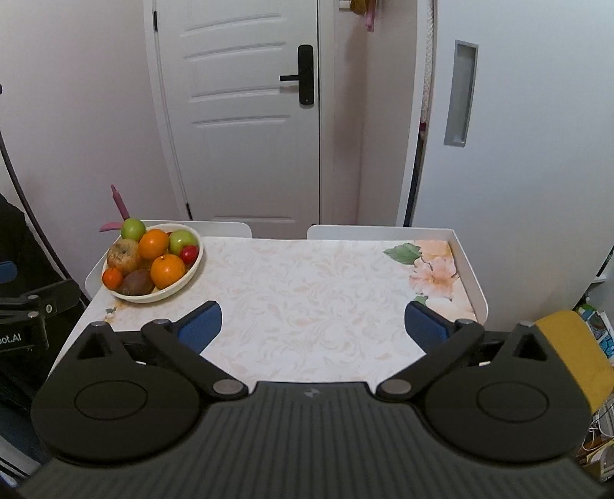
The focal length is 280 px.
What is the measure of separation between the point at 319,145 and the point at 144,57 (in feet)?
3.25

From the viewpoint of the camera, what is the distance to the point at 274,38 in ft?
3.28

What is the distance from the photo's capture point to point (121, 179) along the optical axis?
3.364ft

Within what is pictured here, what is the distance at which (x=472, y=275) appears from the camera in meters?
0.40

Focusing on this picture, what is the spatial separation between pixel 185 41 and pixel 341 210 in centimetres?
118.1

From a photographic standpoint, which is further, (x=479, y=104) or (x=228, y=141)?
(x=228, y=141)

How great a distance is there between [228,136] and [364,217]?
0.76m

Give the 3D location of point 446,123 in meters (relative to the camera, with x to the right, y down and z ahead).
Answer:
(0.245, -0.204, 0.446)

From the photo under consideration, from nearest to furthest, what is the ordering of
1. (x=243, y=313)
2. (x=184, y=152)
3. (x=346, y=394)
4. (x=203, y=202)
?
(x=346, y=394) → (x=243, y=313) → (x=184, y=152) → (x=203, y=202)

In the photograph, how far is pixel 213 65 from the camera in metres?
1.08

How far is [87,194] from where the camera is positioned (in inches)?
32.17

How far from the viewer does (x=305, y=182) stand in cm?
141.7

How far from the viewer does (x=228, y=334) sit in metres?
0.37

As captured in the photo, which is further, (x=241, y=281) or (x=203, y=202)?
(x=203, y=202)

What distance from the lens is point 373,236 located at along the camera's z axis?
20.18 inches

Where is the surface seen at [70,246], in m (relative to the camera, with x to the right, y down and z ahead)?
(-0.838, 0.034, 0.736)

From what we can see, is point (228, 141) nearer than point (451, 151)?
No

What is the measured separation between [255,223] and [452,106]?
4.290 feet

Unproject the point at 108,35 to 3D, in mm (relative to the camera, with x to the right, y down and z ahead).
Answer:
(-818, -816, 715)

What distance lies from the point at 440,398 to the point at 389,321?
35.5 cm

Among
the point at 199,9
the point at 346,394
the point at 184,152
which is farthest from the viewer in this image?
the point at 184,152

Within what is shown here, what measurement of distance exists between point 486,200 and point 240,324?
0.54m

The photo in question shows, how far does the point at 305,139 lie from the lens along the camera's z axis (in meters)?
1.28
